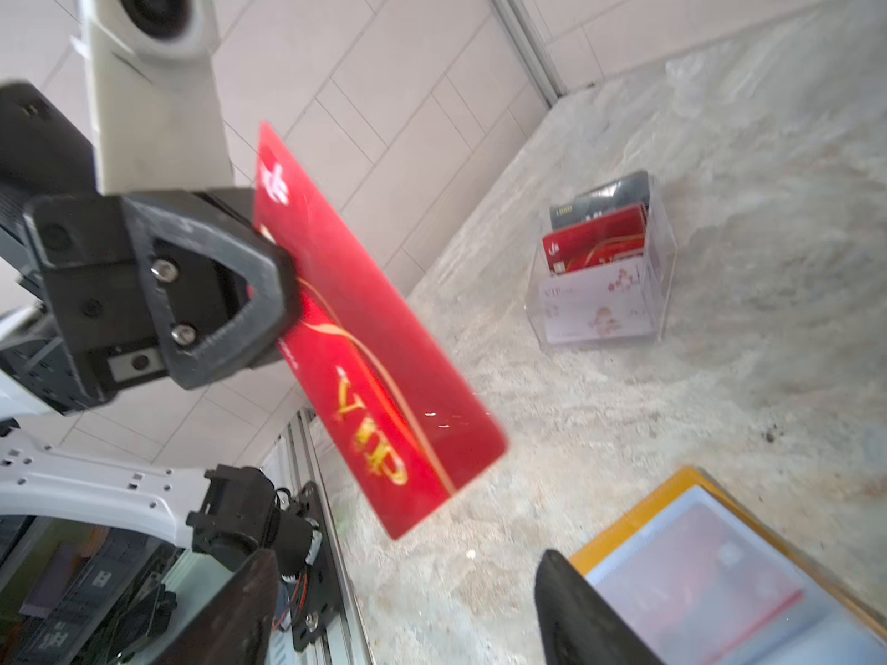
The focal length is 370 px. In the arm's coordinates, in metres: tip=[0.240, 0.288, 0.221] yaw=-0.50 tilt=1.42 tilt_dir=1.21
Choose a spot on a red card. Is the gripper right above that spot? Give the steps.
Red card: at (387, 366)
Where the gripper would land: below the picture
Offset right in the picture ≈ 0.032 m
Offset up in the picture ≈ 0.019 m
Picture right, in the arm's axes = (cos(yaw), sin(yaw)) = (cos(-0.50), sin(-0.50)) = (0.878, -0.479)
Picture up, in the arm's axes = (-sin(yaw), cos(yaw)) = (0.479, 0.878)
Move = offset right × picture right + offset up × picture up = 0.032 × (0.878, -0.479) + 0.019 × (0.479, 0.878) = (0.037, 0.001) m
Goal = tip + move = (0.240, 0.288) + (0.037, 0.001) = (0.277, 0.289) m
Distance to move = √(0.037² + 0.001²) = 0.037 m
Lined up (within 0.02 m)? 0.037 ≥ 0.02, so no
